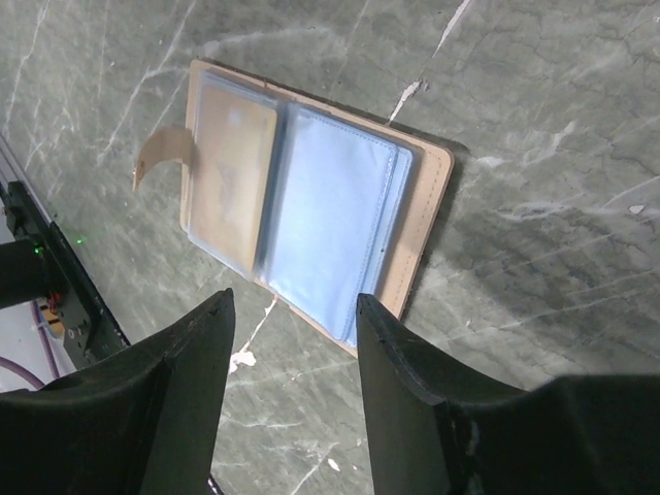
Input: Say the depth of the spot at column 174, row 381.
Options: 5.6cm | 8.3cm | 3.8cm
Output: 8.3cm
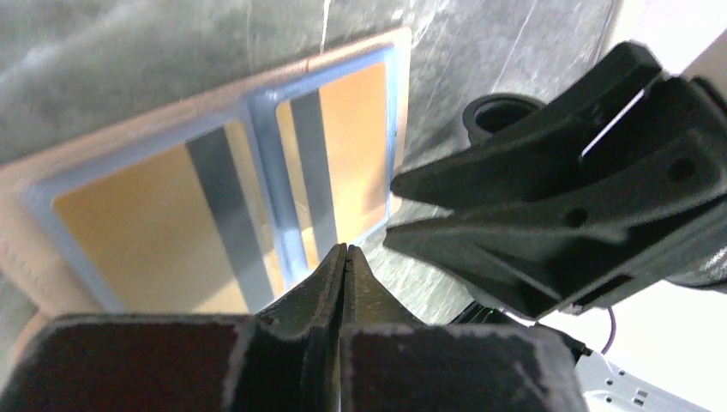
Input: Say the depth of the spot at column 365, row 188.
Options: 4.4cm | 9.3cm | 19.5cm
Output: 19.5cm
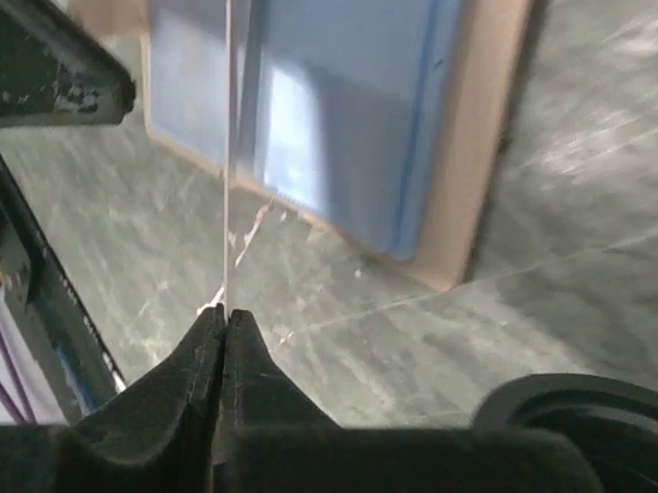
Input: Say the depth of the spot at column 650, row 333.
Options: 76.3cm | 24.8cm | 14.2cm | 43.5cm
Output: 14.2cm
